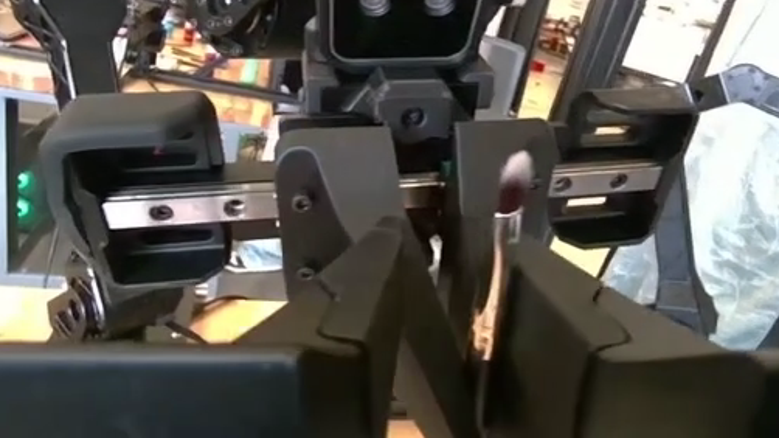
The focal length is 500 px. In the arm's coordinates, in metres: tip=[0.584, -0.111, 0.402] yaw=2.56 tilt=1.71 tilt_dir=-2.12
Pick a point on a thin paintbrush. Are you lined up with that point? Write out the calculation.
Thin paintbrush: at (498, 252)
Going straight down, the gripper lands at: (437, 272)
Error right in the picture ≈ 0.005 m
Error up in the picture ≈ -0.021 m, after correcting for the viewing angle (in raw pixels, the point is above the landing spot)
Picture right, in the arm's axes = (cos(yaw), sin(yaw)) = (cos(2.56), sin(2.56)) = (-0.836, 0.549)
Picture up, in the arm's axes = (-sin(yaw), cos(yaw)) = (-0.549, -0.836)
Move = error right × picture right + error up × picture up = 0.005 × (-0.836, 0.549) + (-0.021) × (-0.549, -0.836) = (0.007, 0.020) m
Goal = tip + move = (0.584, -0.111) + (0.007, 0.020) = (0.591, -0.091) m
Length of the move = √(0.007² + 0.020²) = 0.021 m
Lined up (within 0.02 m)? 0.021 ≥ 0.02, so no
